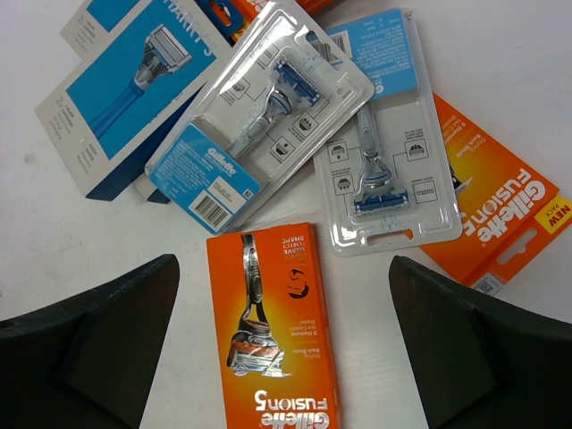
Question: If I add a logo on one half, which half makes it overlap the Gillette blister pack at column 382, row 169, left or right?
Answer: right

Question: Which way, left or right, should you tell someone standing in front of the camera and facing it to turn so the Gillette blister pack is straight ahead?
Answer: left

